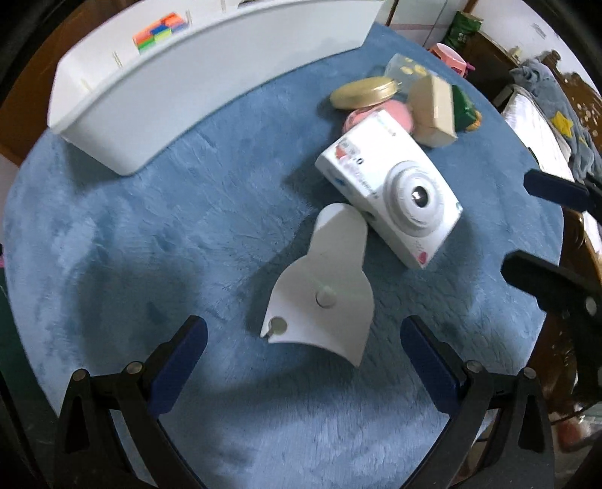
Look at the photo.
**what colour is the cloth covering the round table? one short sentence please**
the cloth on the table is blue.

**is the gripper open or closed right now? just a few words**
it's open

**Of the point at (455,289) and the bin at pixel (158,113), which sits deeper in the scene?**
The point at (455,289).

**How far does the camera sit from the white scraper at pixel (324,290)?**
11.0 cm.

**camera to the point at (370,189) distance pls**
11.3 cm.

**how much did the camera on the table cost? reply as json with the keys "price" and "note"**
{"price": null, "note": "can't tell the price from a photo"}

